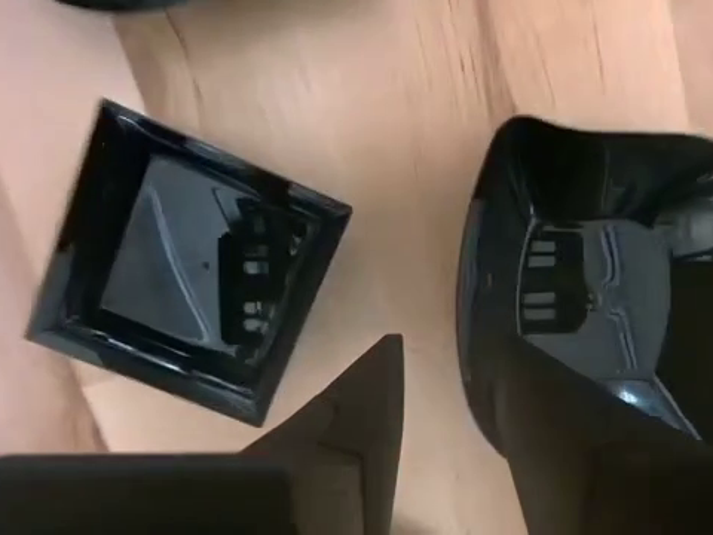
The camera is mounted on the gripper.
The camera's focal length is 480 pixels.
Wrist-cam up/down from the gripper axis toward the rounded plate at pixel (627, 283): Up
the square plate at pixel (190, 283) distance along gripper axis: 0.021 m
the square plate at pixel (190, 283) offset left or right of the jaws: Left by 0.067 m
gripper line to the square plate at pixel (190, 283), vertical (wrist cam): Up by 0.009 m
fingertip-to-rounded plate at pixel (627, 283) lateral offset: Right by 0.045 m
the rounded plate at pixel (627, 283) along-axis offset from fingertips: 0.018 m
